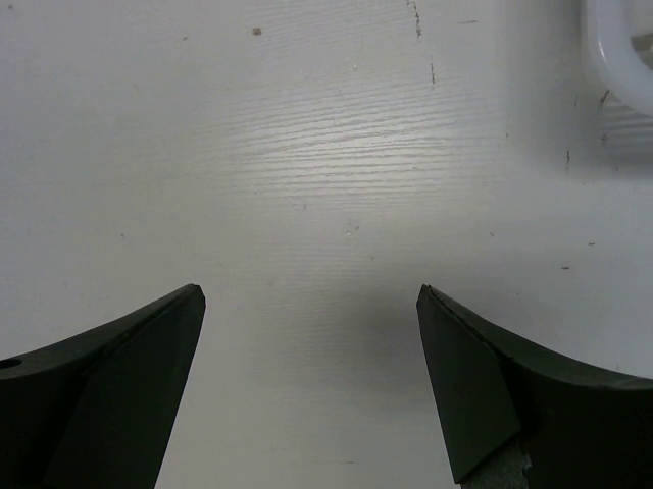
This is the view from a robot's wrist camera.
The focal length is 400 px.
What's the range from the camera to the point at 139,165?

The point at 139,165 sits about 30.8 cm away.

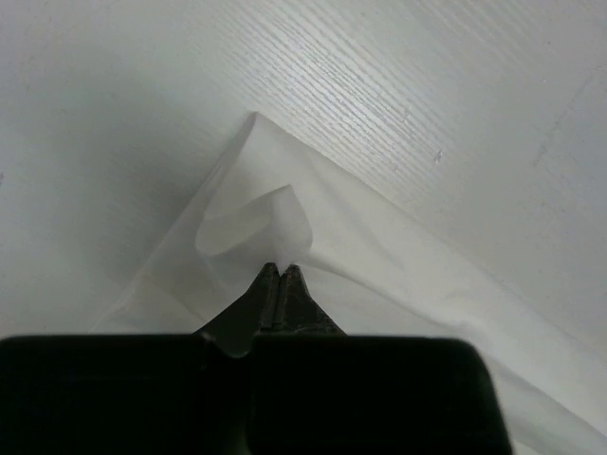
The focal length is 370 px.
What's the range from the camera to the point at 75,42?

The point at 75,42 sits about 17.8 cm away.

